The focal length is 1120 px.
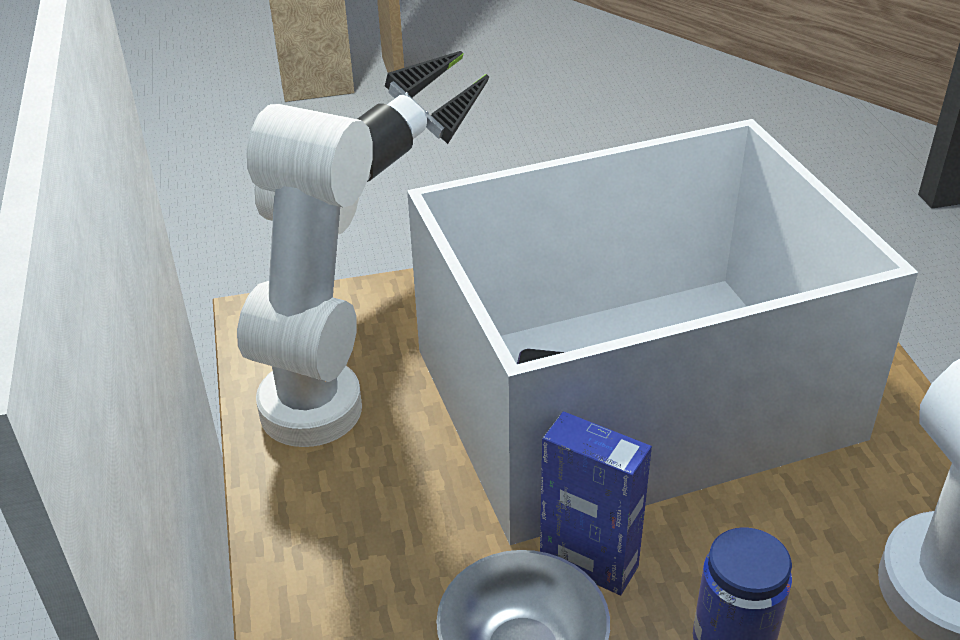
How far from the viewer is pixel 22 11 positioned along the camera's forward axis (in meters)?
4.130

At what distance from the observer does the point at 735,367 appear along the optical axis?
1.019 meters

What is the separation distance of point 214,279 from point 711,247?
179.9cm

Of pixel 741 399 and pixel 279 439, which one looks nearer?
pixel 741 399

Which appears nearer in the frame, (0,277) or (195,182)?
(0,277)

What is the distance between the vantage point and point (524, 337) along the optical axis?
1.297 metres

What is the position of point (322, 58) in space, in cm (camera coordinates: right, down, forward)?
(-49.2, -81.7, 349.0)

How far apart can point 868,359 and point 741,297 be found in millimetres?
276

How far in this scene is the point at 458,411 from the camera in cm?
115.5

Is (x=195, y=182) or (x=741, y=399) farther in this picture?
(x=195, y=182)

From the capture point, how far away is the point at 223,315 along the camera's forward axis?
1345 millimetres

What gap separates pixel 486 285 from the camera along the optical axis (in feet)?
4.087

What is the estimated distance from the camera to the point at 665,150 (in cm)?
121.3

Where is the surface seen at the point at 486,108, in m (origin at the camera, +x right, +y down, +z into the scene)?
(0.020, -0.663, 3.499)

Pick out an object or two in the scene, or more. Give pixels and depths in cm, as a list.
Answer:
- jar [743, 587]: 88.5 cm

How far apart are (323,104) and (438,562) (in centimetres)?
268.8

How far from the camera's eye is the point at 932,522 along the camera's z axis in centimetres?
97.4

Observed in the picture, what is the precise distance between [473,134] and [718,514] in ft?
7.941
